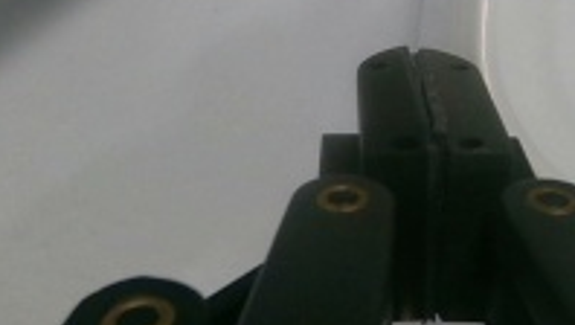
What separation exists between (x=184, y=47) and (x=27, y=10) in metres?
0.039

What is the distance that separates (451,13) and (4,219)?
0.120 metres

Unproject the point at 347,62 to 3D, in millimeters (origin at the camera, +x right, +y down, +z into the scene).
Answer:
(16, -26, 163)

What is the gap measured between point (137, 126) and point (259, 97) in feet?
0.098

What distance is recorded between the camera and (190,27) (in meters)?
0.163

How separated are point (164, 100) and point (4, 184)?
0.040 meters

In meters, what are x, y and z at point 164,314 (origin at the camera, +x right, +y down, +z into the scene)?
(-0.012, 0.015, 0.066)

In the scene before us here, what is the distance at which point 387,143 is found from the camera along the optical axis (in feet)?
0.286

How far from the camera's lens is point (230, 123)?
15.7 cm

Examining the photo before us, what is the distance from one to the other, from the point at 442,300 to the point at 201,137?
85mm

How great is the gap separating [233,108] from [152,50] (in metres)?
0.025

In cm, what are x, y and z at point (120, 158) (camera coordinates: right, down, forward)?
(-3.8, -0.1, 15.4)

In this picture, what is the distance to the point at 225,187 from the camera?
0.503 feet

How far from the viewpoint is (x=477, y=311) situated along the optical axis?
0.280 ft

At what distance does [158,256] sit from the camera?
0.149 metres

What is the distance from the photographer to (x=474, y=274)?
8.5cm

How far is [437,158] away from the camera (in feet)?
0.277

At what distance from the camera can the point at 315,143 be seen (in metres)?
0.157
